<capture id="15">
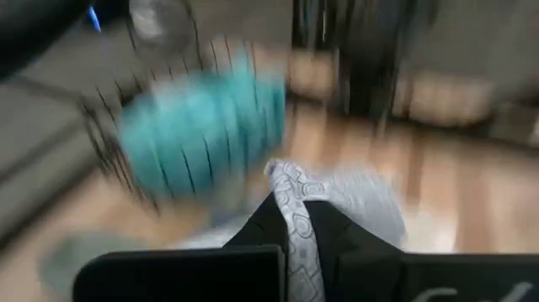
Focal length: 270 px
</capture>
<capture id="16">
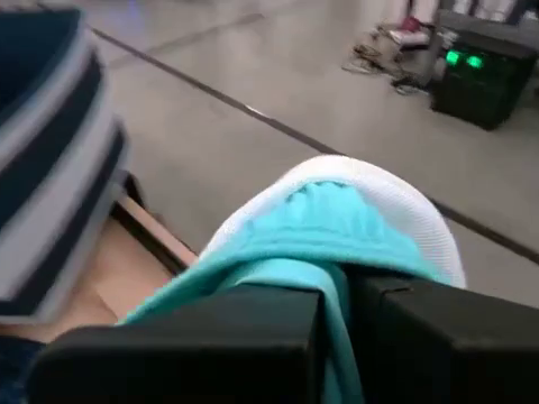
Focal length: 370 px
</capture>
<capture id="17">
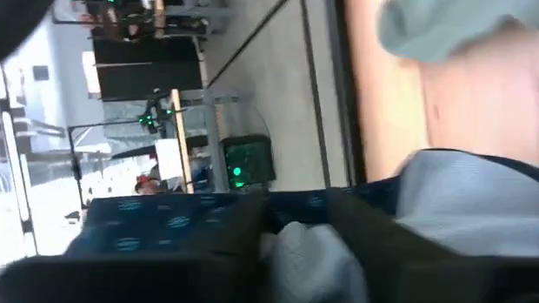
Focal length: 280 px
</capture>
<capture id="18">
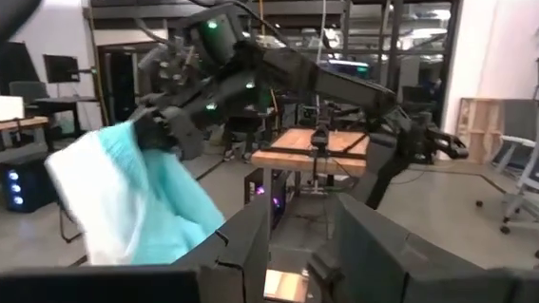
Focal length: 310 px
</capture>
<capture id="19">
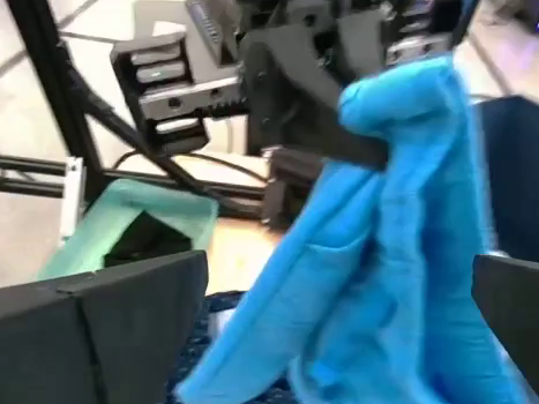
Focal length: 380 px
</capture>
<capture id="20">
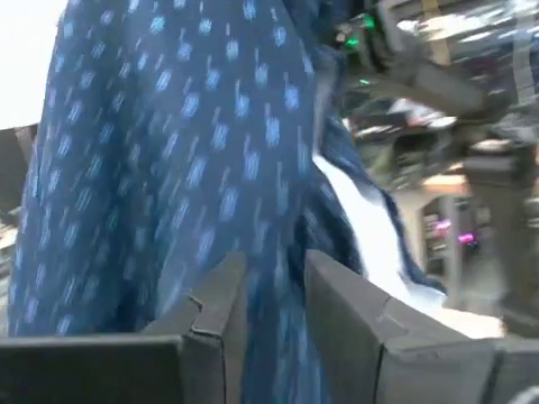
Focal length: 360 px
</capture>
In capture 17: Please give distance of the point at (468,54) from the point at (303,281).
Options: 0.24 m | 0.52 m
0.24 m
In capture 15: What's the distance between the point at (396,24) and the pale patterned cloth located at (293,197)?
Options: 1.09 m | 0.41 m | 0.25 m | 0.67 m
0.41 m
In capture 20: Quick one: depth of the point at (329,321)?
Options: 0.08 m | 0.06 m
0.08 m
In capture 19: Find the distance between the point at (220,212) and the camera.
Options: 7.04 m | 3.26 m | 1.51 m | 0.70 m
0.70 m
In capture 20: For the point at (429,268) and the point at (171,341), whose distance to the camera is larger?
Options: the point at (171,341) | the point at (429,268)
the point at (429,268)
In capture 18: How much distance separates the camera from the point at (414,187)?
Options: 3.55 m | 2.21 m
3.55 m
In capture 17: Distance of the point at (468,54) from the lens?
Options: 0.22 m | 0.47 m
0.22 m
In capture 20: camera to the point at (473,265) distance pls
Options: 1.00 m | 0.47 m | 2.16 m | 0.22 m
2.16 m
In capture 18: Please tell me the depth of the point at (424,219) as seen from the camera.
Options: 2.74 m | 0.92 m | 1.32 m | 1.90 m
2.74 m
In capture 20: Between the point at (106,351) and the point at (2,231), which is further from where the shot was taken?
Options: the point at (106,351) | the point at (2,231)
the point at (2,231)
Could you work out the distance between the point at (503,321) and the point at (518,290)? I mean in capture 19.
0.01 m
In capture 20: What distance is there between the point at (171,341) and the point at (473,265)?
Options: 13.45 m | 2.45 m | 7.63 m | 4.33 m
2.45 m
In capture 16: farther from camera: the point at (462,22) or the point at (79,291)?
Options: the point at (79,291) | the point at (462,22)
the point at (462,22)
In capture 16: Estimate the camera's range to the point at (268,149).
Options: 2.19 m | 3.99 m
2.19 m
